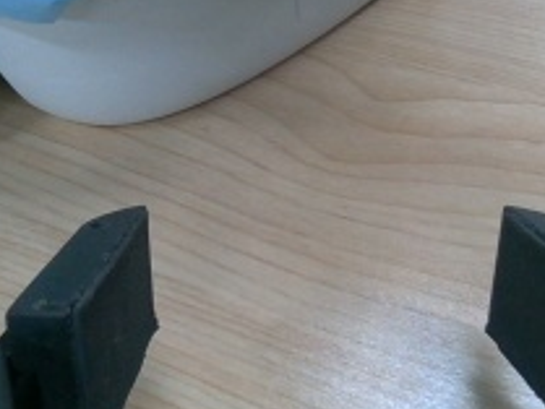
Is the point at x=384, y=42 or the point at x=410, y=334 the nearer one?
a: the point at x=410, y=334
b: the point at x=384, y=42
a
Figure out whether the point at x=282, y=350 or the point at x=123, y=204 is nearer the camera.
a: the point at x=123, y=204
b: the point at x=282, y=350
b
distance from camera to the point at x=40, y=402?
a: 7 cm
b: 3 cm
a
